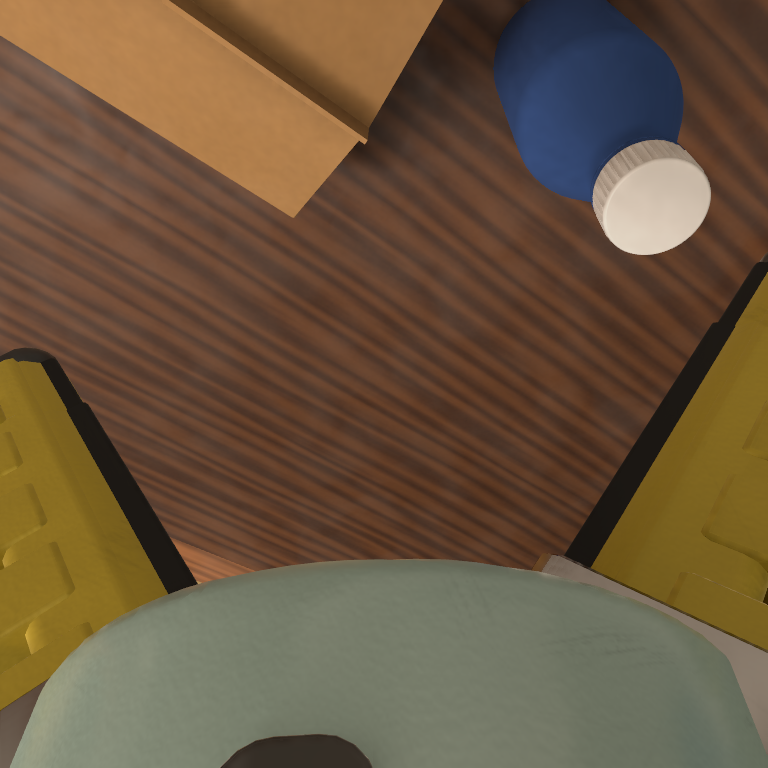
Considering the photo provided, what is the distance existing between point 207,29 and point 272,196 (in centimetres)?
9.6

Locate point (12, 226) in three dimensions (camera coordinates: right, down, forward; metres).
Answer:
(-0.234, -0.099, 0.423)

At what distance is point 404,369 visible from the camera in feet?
1.61

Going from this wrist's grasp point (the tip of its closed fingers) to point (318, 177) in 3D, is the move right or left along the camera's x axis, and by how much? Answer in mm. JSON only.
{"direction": "left", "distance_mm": 32}

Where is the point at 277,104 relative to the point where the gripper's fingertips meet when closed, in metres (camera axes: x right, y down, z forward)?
(-0.046, -0.113, 0.158)

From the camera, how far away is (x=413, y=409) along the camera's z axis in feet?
1.69

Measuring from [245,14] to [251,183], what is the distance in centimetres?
8.5

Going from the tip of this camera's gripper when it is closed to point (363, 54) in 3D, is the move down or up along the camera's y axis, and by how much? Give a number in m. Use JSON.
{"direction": "up", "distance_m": 0.128}

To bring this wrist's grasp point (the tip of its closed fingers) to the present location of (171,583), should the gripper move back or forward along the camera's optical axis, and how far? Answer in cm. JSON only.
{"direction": "back", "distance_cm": 4.6}

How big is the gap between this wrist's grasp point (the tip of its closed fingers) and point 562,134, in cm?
17.6

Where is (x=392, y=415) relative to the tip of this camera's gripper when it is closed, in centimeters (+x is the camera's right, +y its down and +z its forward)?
(0.4, 2.7, 40.2)

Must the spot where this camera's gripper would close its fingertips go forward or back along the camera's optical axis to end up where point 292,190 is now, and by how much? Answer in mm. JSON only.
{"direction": "forward", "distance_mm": 202}

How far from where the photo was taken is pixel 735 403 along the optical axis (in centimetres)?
7.5

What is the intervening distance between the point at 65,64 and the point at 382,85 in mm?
140

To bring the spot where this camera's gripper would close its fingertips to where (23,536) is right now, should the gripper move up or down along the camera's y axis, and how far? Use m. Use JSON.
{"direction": "down", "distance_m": 0.020}

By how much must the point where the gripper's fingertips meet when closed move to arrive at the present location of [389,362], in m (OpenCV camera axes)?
(0.002, -0.013, 0.368)

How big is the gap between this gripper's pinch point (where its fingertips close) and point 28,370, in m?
0.06

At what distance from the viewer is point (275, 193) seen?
326 millimetres

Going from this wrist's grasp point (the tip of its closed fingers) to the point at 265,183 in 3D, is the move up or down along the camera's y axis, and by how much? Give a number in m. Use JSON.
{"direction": "up", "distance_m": 0.094}

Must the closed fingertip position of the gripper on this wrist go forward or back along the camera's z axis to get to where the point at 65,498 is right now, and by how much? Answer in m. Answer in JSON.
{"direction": "back", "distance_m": 0.036}
